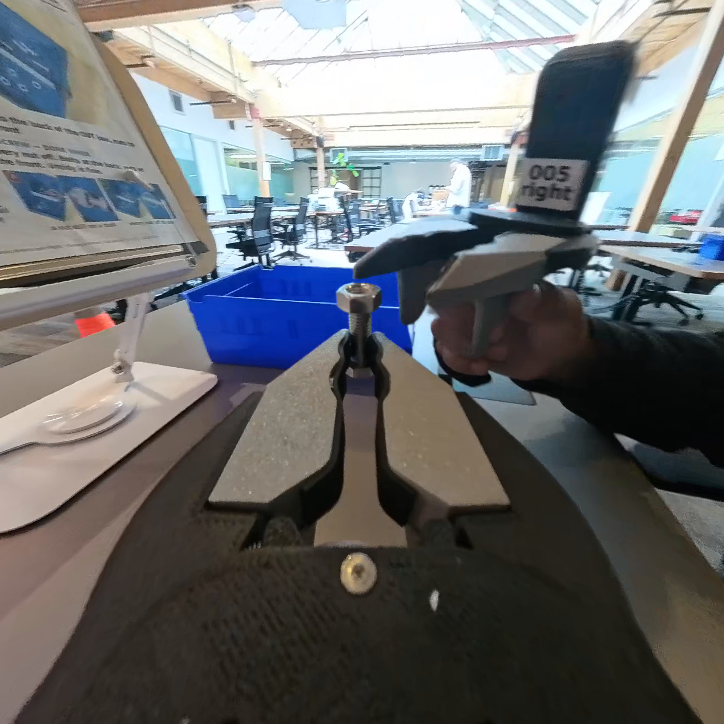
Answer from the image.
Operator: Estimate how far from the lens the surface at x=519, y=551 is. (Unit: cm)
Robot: 5.6 cm
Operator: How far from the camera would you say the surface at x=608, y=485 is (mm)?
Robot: 254 mm
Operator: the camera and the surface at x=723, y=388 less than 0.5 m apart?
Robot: Yes
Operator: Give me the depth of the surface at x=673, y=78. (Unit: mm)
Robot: 4021 mm
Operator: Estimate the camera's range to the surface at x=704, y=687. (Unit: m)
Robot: 0.148 m
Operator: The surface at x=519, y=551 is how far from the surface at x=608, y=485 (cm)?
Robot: 27.4 cm
